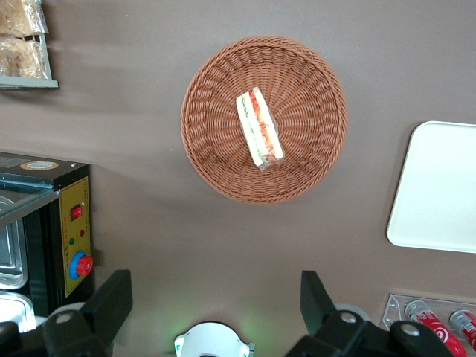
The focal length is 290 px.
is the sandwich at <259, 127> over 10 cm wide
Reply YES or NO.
NO.
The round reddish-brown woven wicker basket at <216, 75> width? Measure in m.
0.290 m.
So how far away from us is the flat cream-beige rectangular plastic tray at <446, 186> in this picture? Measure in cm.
58.0 cm.
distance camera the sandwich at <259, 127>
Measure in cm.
47.6 cm.
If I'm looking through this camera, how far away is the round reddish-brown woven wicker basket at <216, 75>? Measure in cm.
51.1 cm.
